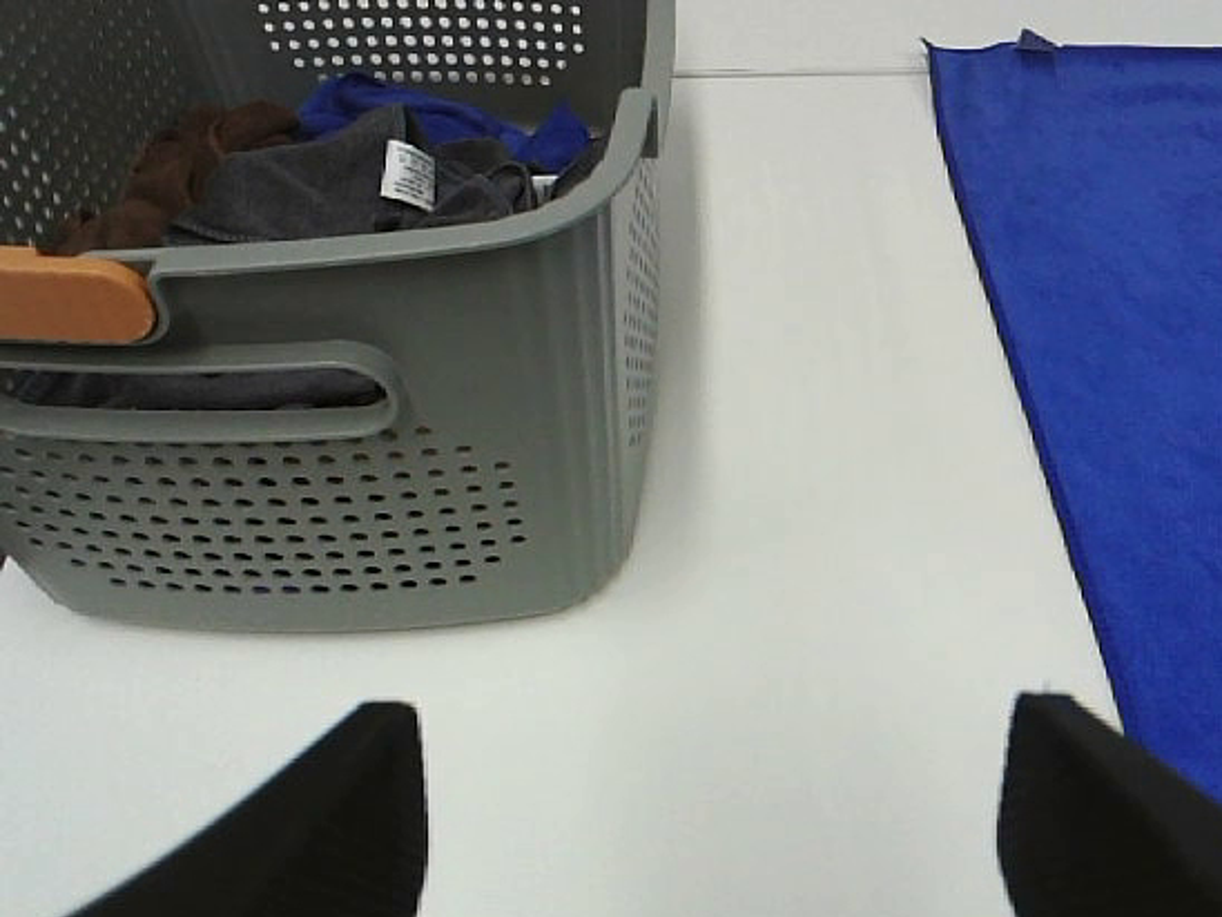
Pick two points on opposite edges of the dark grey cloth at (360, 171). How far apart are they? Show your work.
Actual span ≈ 14.0 cm
Edges: (207, 187), (509, 156)
Span in the image = √((509 − 207)² + (187 − 156)²) = 304 px
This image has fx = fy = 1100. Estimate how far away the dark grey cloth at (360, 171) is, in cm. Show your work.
Distance = focal length × actual span ÷ span in the image = 1100 × 14.0 ÷ 304 = 50.7 cm
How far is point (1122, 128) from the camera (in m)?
0.652
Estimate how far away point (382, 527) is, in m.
0.365
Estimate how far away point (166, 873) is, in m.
0.082
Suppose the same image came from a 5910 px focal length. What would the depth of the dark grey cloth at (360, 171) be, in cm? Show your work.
Distance = focal length × actual span ÷ span in the image = 5910 × 14.0 ÷ 304 = 272.2 cm
